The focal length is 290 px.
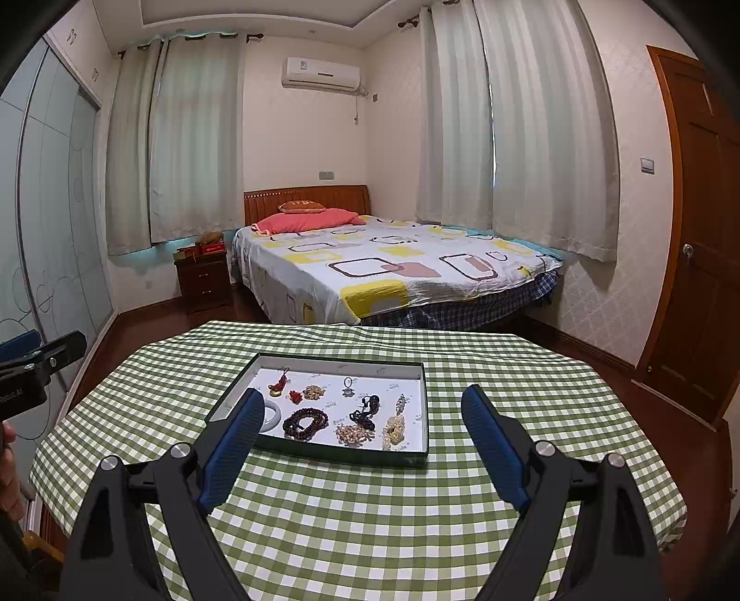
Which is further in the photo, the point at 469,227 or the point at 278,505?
the point at 469,227

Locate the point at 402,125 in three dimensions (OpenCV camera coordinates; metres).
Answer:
(0.396, -1.848, 2.255)

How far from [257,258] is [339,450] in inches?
59.96

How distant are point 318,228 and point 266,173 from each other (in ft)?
2.93

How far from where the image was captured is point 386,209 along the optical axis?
2816 millimetres

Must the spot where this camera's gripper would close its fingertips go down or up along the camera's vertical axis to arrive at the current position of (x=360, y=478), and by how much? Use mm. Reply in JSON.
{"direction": "down", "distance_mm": 172}

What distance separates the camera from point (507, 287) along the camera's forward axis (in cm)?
115.2

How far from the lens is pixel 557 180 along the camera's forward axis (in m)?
1.20

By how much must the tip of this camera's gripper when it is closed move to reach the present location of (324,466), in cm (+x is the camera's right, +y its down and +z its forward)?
(-5.0, 16.5, 21.3)

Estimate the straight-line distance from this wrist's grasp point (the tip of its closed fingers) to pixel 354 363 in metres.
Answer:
0.40

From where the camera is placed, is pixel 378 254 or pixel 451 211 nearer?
pixel 378 254

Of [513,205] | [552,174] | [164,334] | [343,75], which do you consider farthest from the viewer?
[343,75]

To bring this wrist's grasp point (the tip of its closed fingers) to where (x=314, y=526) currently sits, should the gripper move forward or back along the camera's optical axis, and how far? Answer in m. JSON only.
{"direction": "forward", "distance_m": 0.128}

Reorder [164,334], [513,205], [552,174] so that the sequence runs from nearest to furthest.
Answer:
1. [552,174]
2. [513,205]
3. [164,334]

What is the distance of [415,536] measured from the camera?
24.2 centimetres

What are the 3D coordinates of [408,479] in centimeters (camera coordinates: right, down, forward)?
(6.1, 20.9, 31.9)

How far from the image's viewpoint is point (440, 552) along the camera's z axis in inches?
8.59

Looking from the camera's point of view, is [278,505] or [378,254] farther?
[378,254]

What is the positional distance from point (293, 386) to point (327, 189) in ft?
8.78

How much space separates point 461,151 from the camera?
1.73 m

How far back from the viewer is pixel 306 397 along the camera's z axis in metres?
0.47

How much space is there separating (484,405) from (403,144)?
281.9 centimetres

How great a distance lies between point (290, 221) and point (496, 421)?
7.717 ft

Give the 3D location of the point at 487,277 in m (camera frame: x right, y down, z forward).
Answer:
(0.540, -0.170, 1.117)

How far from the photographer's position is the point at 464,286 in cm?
100.9

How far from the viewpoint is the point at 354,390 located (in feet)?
1.62

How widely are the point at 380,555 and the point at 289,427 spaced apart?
0.24m
